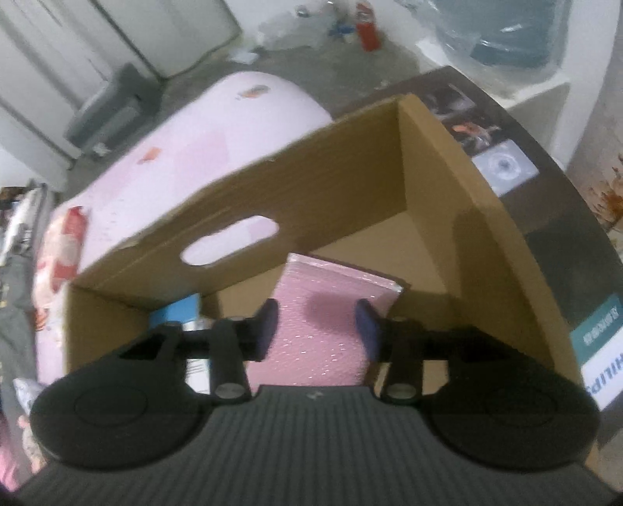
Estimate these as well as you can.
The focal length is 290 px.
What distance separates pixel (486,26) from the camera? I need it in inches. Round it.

Approximately 11 inches.

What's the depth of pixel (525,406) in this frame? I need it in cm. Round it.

It's 4 centimeters away.

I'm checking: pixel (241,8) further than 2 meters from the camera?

No.

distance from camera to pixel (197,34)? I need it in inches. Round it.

Estimated at 58 inches.

